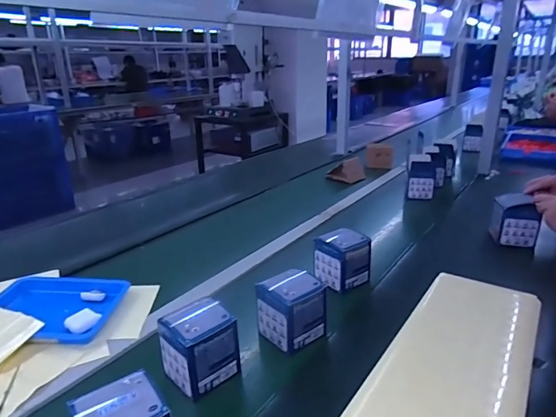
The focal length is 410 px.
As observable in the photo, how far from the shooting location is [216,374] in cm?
55.6

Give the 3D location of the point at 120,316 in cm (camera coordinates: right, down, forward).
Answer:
(-27.4, 18.7, 70.3)

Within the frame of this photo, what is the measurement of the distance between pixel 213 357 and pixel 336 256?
1.043 feet

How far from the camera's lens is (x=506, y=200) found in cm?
93.8

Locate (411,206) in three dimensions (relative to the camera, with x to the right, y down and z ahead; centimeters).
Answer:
(43.9, -0.6, 133.1)

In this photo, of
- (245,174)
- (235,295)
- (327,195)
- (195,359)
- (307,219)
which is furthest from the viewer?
(245,174)

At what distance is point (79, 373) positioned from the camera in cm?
59.0

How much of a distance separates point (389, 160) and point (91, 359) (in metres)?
1.31

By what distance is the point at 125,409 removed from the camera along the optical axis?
41.3 cm

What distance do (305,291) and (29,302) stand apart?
1.662 feet

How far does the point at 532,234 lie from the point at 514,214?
6.0 cm

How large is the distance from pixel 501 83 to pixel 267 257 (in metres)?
1.12

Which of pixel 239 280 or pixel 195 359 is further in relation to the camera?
pixel 239 280

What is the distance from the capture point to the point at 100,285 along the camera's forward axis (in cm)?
78.2

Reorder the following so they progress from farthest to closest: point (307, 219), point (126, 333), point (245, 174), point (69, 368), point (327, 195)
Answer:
point (245, 174) → point (327, 195) → point (307, 219) → point (126, 333) → point (69, 368)

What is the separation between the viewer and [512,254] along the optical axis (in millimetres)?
952

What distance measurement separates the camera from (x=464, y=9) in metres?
1.98

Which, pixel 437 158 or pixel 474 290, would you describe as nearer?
pixel 474 290

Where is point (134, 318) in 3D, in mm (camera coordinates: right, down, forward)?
(-247, 189, 697)

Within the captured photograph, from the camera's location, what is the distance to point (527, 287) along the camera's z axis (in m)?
0.81

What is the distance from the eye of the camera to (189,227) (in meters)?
1.07

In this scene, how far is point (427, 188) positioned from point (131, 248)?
2.943 ft

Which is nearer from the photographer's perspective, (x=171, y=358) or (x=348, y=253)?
(x=171, y=358)
